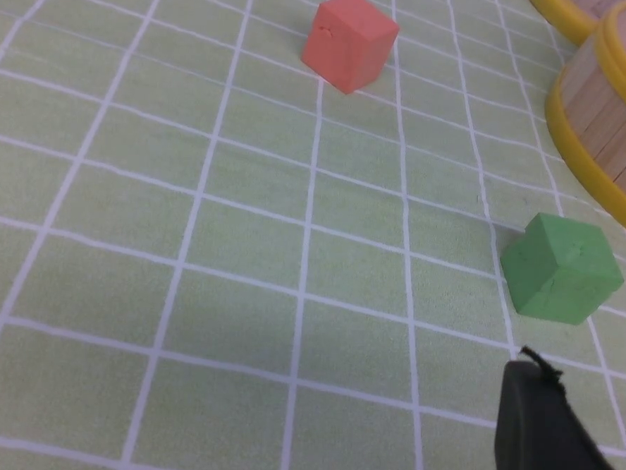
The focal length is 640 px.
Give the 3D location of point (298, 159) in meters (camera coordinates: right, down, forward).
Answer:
(-0.007, -0.036, 0.306)

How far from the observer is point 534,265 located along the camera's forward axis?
28.1 centimetres

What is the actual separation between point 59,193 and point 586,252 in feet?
0.72

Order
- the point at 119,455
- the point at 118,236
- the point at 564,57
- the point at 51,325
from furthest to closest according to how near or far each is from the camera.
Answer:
1. the point at 564,57
2. the point at 118,236
3. the point at 51,325
4. the point at 119,455

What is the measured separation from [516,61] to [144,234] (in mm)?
332

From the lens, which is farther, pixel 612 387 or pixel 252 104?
pixel 252 104

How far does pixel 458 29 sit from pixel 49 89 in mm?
302

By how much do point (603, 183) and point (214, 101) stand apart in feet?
0.75

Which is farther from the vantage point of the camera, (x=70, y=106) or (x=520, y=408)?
(x=70, y=106)

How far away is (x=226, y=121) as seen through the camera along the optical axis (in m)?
0.31

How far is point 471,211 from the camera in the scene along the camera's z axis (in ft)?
1.07

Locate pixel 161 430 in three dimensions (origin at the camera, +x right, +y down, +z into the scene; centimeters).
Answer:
(-4.6, 6.0, 19.7)

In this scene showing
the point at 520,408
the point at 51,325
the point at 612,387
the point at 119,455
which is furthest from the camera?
the point at 612,387

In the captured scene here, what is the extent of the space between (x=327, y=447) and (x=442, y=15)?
36.5 centimetres

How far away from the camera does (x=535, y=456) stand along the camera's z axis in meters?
0.08

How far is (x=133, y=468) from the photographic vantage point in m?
0.19

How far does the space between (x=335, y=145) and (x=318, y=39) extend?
6.7cm

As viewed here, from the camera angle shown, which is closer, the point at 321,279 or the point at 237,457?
the point at 237,457

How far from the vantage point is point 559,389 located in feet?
0.32

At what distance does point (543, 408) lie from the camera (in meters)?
0.09

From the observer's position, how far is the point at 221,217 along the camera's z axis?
0.27m

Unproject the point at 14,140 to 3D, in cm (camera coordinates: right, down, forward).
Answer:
(-11.6, -3.7, 25.6)

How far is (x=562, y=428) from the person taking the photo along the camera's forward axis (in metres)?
0.09
